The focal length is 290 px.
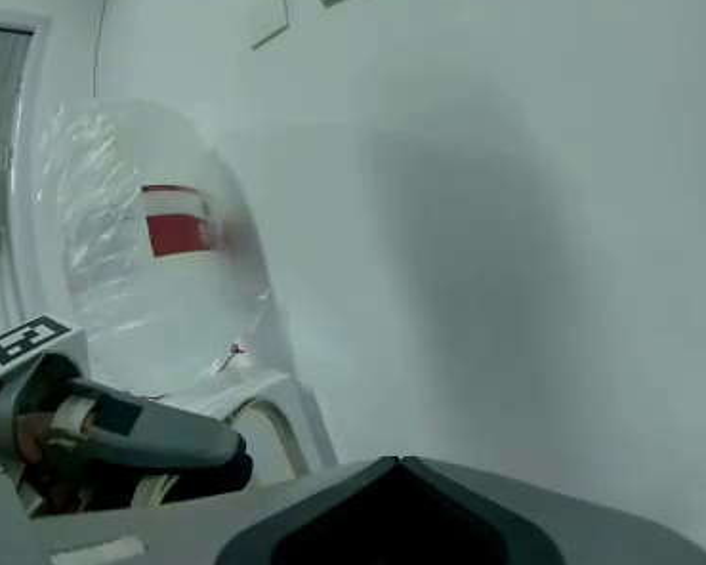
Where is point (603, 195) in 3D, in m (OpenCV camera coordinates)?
(0.258, -0.102, 0.232)

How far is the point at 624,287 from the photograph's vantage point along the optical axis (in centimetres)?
22.9

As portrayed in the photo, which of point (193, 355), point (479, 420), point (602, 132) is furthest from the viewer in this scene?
point (193, 355)

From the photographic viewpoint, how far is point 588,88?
0.223 m

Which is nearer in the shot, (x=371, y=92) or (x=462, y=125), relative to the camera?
(x=462, y=125)

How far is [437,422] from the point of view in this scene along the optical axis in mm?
365

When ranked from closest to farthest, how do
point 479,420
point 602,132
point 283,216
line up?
point 602,132, point 479,420, point 283,216

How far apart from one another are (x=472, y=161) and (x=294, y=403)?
1.394ft

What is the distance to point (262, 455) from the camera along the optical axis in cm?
36.3

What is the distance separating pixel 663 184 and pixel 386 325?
376mm

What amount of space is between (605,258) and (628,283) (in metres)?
0.039

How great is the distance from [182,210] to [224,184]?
11.3 cm

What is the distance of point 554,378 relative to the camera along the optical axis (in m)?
0.278

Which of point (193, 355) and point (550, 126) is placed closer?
point (550, 126)

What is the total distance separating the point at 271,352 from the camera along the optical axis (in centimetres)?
48.5

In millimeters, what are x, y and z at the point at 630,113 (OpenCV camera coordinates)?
(281, -197, 203)

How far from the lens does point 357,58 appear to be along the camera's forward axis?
35.4 centimetres

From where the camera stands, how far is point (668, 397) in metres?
0.200

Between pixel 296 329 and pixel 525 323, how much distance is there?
33.8 centimetres

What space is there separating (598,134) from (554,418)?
34.4 centimetres

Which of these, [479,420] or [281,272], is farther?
[281,272]

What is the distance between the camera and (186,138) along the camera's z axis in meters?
0.417

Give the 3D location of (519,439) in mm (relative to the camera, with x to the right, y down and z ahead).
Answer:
(219, 209, 306)
